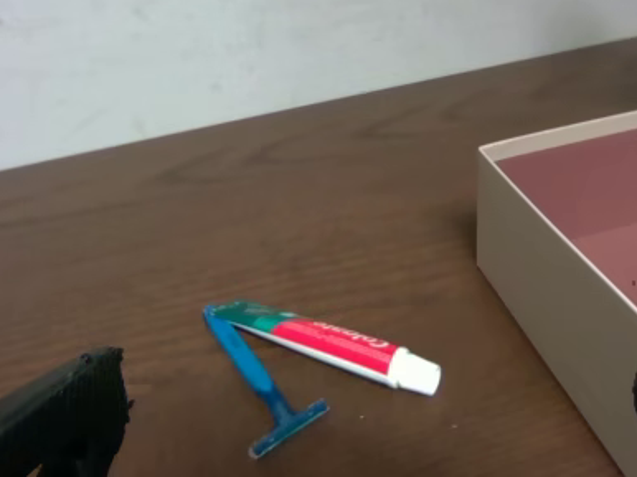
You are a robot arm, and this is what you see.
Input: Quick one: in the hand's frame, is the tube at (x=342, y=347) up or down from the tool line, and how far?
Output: 14.0 cm down
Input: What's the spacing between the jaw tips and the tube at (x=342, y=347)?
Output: 20.9 cm
